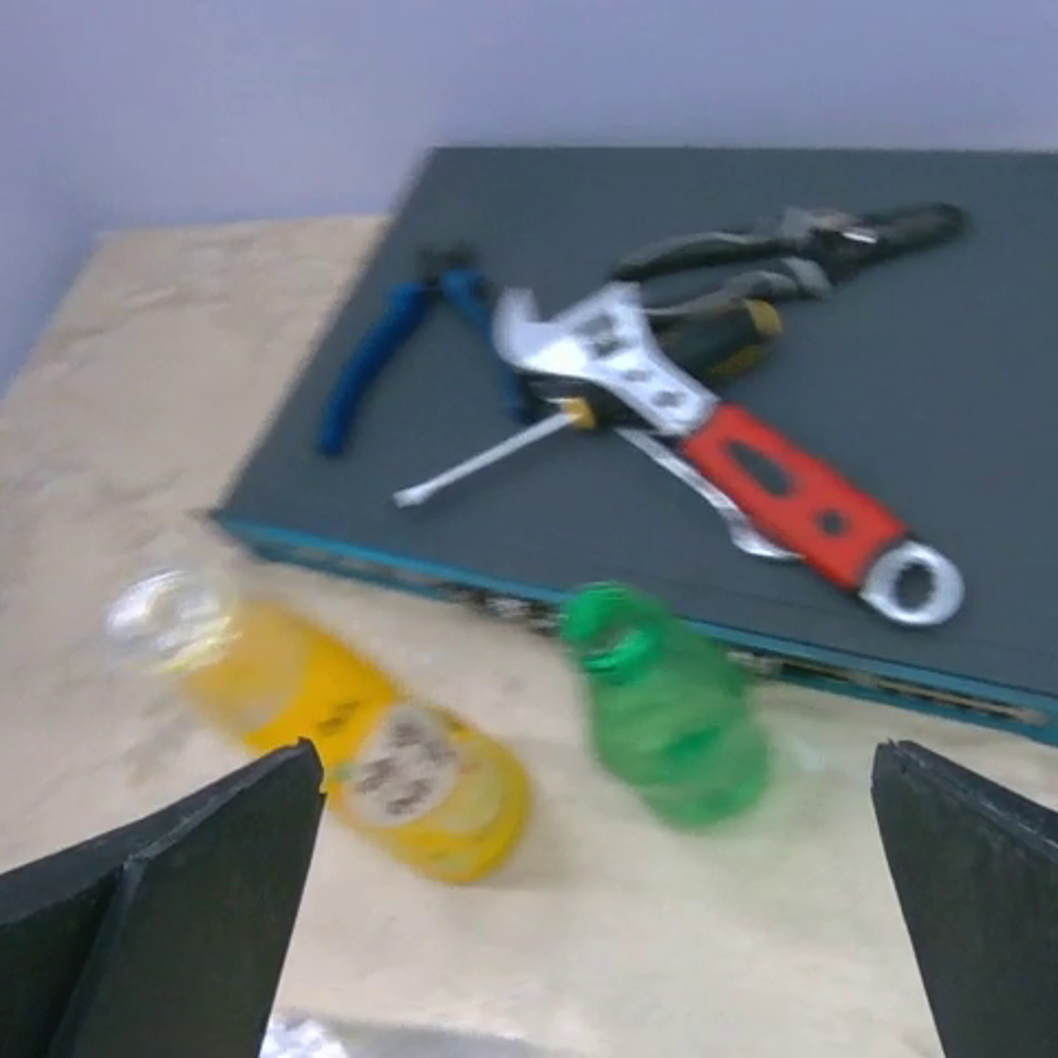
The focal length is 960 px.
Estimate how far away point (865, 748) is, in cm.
39.9
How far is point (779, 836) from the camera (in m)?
0.391
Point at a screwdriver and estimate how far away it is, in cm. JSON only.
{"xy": [715, 342], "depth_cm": 44.3}
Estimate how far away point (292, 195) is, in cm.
69.1
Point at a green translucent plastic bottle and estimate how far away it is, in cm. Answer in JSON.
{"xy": [675, 737], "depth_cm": 31.4}
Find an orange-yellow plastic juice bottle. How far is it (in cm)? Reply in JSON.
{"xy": [428, 787], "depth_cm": 34.1}
